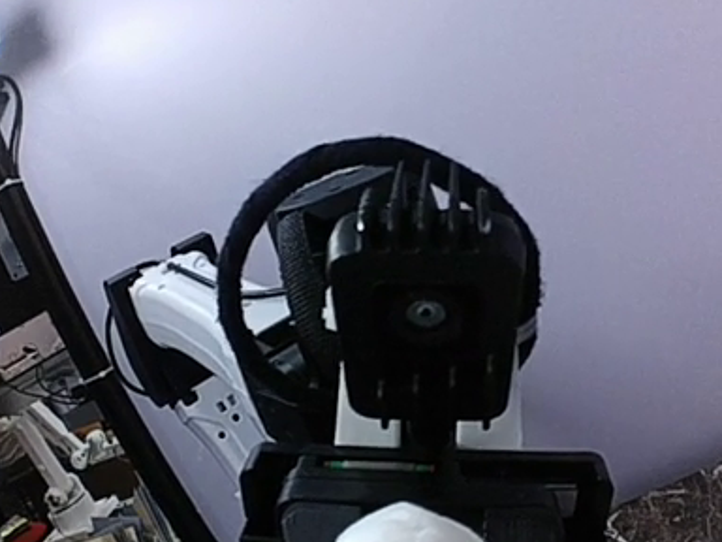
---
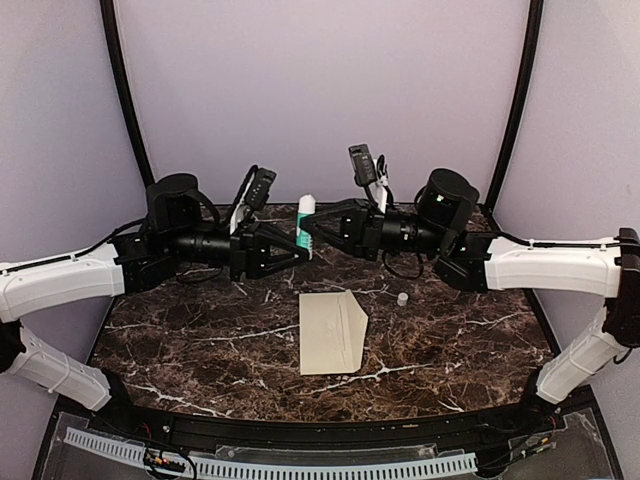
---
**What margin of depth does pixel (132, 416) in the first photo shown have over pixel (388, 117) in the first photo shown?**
3.9 in

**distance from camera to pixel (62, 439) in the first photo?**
46.9 in

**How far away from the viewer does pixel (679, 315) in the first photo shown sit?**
24.9 in

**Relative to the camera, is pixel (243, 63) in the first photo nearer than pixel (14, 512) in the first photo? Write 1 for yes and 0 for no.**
1

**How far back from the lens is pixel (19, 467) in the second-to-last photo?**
114.8 in

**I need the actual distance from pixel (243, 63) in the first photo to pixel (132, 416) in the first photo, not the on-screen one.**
16.9 in

